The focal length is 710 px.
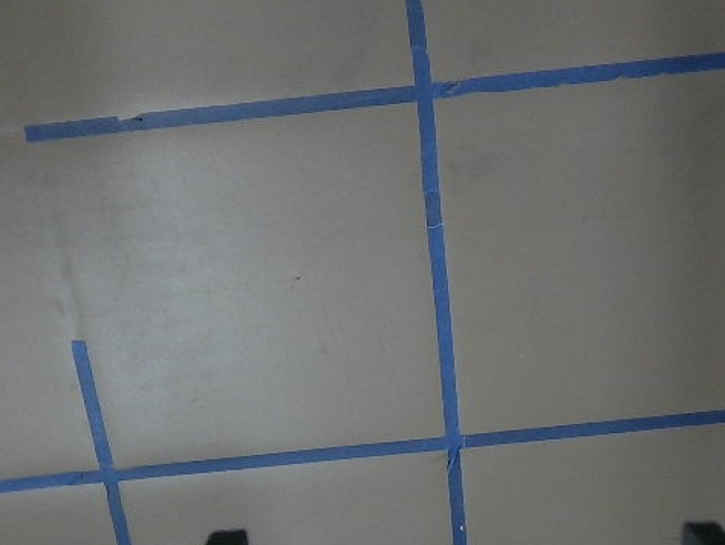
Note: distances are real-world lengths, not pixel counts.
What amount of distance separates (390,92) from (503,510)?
304 millimetres

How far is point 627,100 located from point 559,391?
0.198 meters

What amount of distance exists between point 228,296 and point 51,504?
0.208m

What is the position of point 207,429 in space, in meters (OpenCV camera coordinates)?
(-0.108, 0.110, 0.504)

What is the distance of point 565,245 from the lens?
1.510ft

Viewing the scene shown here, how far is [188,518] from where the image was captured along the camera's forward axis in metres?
0.522

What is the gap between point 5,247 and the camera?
0.479 meters

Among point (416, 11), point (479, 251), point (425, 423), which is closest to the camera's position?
point (416, 11)

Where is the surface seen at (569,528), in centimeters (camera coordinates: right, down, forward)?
(15.2, 18.8, 51.0)

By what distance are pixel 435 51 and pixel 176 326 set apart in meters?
0.246

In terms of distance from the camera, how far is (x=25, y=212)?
18.61 inches

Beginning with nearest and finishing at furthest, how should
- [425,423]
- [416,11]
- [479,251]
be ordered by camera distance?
[416,11] < [479,251] < [425,423]

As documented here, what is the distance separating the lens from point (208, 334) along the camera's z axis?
1.599 feet

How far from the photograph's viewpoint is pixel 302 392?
19.47 inches

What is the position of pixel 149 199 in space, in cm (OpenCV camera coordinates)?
(-13.6, -4.6, 46.7)

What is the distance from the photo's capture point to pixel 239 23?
1.439ft

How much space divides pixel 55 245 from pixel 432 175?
249 millimetres

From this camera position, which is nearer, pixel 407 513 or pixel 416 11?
pixel 416 11

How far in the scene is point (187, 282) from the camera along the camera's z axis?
479 mm

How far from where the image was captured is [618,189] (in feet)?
1.476

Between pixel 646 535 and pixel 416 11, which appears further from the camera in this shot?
pixel 646 535

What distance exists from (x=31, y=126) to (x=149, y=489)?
259mm

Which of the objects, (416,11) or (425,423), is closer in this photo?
(416,11)
